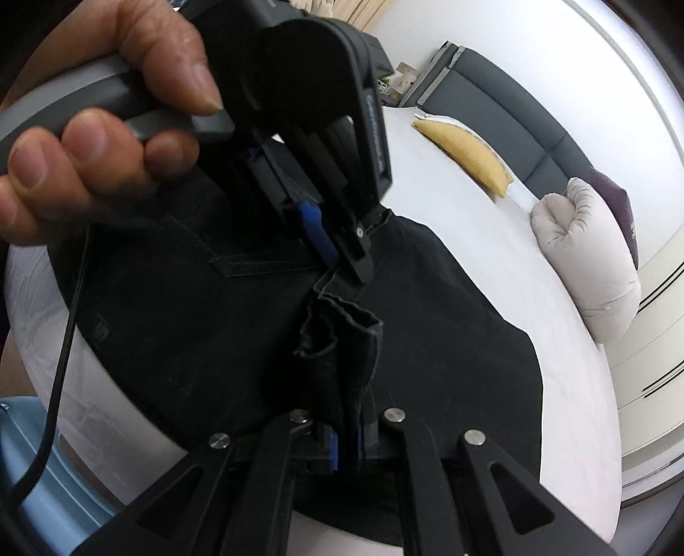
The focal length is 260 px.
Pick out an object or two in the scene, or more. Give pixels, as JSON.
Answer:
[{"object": "pants", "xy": [449, 342]}, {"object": "bed", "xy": [569, 406]}]

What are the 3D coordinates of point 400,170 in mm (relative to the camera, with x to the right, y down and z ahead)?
(105, -224, 425)

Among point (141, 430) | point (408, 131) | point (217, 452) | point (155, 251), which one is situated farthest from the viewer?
point (408, 131)

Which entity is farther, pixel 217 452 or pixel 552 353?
pixel 552 353

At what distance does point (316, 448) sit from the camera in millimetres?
70

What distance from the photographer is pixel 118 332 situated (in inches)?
4.00

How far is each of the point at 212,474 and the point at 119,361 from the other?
0.089 meters

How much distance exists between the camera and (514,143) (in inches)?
52.58

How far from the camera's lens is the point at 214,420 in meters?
0.104

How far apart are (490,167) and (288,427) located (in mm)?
1058

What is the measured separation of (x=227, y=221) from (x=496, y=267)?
1.417 feet

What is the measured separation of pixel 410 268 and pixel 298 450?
0.624 feet

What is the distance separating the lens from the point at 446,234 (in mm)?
363

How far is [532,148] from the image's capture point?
1.287 metres

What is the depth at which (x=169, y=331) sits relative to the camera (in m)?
0.119

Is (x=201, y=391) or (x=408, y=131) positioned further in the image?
(x=408, y=131)

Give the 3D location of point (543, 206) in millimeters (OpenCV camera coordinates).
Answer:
(1157, -514, 1124)

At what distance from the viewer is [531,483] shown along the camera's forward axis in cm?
4.3
